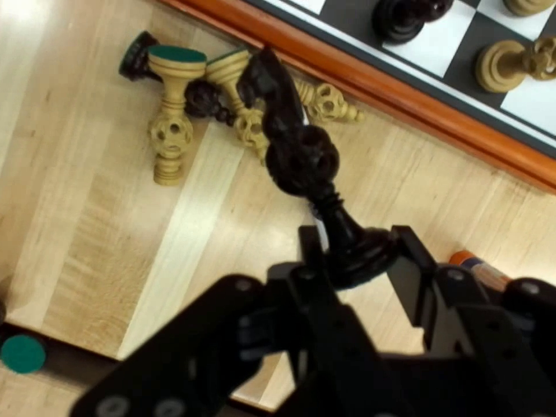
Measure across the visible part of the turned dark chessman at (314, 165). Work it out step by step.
Real size ≈ 2.4 cm
Edge pixels: (278, 186), (338, 152)
Apparent size = √((338 - 278)² + (186 - 152)²) = 69 px
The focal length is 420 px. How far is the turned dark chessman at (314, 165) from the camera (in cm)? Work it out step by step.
Depth = focal length × real size / apparent size = 420 × 2.4 / 69 = 14.6 cm
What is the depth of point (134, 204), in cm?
26.6
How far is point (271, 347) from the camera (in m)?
0.119
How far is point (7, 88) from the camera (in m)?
0.246
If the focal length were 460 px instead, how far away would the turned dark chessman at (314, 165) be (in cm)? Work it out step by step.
Depth = focal length × real size / apparent size = 460 × 2.4 / 69 = 16.0 cm
